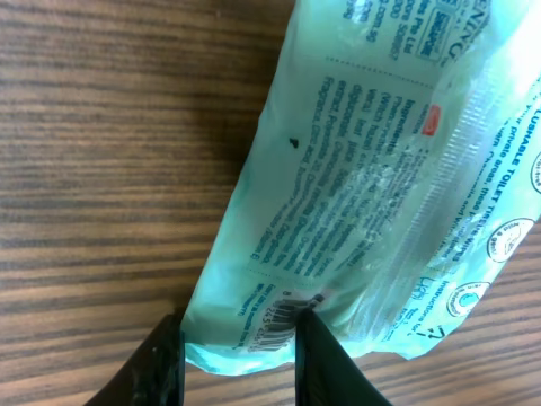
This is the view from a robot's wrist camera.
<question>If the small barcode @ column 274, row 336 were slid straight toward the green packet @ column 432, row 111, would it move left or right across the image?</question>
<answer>right</answer>
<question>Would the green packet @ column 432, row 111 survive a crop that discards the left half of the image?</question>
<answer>yes</answer>
